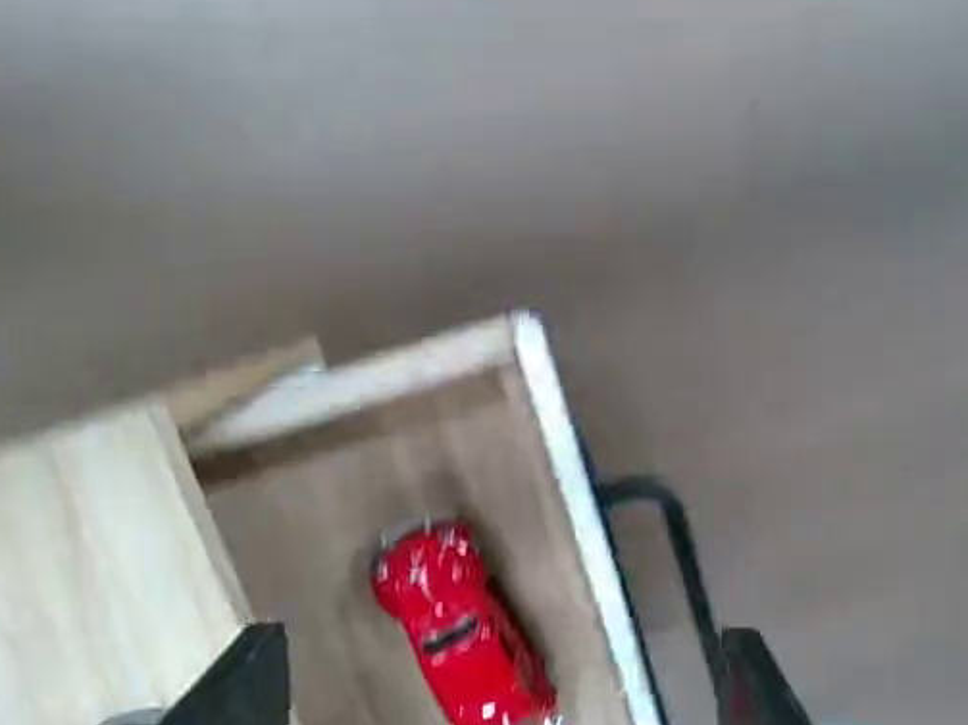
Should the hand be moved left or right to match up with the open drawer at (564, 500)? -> right
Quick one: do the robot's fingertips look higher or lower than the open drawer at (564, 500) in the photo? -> lower
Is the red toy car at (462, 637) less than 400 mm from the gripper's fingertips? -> yep
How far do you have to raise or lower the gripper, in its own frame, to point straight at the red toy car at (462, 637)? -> down by 73 mm
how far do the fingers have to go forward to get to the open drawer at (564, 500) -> approx. 139 mm
